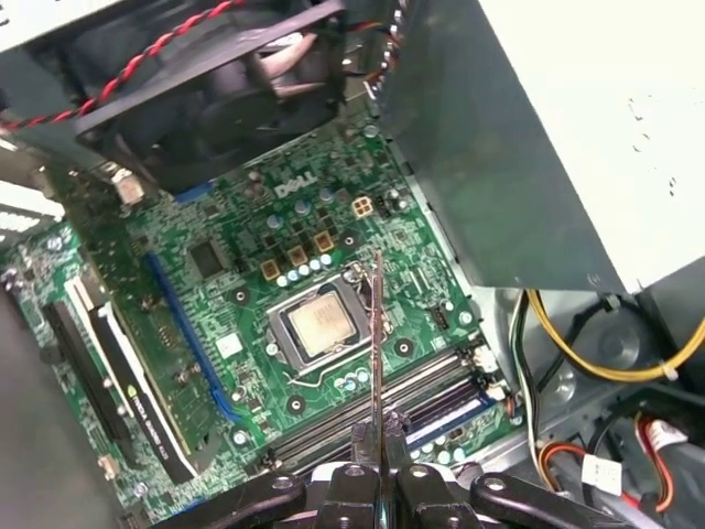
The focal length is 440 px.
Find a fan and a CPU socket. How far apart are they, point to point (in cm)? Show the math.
Fan: at (236, 88), depth ≈ 15.7 cm
CPU socket: at (320, 327), depth ≈ 26.5 cm
Gap in the image plane ≈ 10.3 cm
Depth gap = 26.5 - 15.7 = 10.8 cm
Distance = √(gap in the image plane² + depth gap²) = √(10.3² + 10.8²) = 14.9 cm
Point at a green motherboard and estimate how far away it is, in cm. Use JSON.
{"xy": [234, 283], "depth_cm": 27.0}
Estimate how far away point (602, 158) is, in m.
0.137
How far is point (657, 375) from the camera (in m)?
0.220
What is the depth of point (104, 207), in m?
0.233
